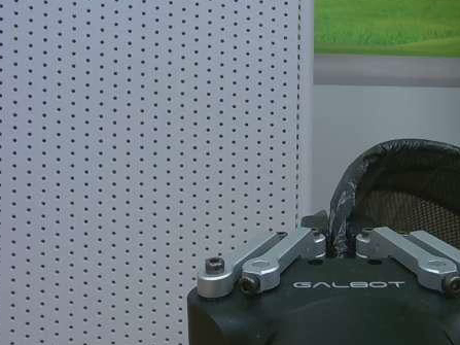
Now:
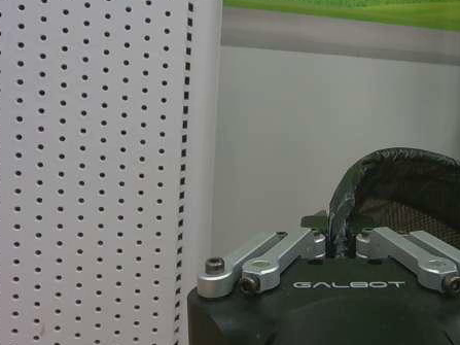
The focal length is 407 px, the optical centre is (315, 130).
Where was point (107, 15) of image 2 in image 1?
[246, 78]
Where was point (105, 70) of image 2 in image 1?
[245, 114]
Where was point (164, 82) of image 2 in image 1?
[283, 120]
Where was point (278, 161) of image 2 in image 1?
[338, 178]
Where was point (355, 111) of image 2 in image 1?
[402, 133]
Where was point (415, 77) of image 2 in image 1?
[452, 101]
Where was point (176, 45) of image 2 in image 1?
[290, 95]
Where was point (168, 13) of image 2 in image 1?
[284, 74]
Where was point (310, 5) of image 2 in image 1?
[359, 46]
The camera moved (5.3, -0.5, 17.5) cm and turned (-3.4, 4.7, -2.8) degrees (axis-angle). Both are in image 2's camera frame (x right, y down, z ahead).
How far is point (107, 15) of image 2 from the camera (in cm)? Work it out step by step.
Same point in image 1: (246, 78)
Lens distortion: small
With the camera's turn undone = (246, 78) rotated by (3.4, -4.7, 2.8) degrees = (214, 48)
Disparity in x = 214 - 107 = 107 px
Pixels from centre = 214 - 315 = -101 px
Depth = (focal length · move right - pixels from centre · move ahead) / disparity = (407 · 5.3 - (-101) · 17.5) / 107 = (2157.1 - (-1767.5)) / 107 = 3924.6 / 107 = 36.7 cm
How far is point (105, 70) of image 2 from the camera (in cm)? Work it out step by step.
Same point in image 1: (245, 114)
Lens distortion: small
With the camera's turn undone = (245, 114) rotated by (3.4, -4.7, 2.8) degrees = (211, 85)
Disparity in x = 211 - 105 = 106 px
Pixels from centre = 211 - 315 = -104 px
Depth = (focal length · move right - pixels from centre · move ahead) / disparity = (407 · 5.3 - (-104) · 17.5) / 106 = (2157.1 - (-1820)) / 106 = 3977.1 / 106 = 37.5 cm
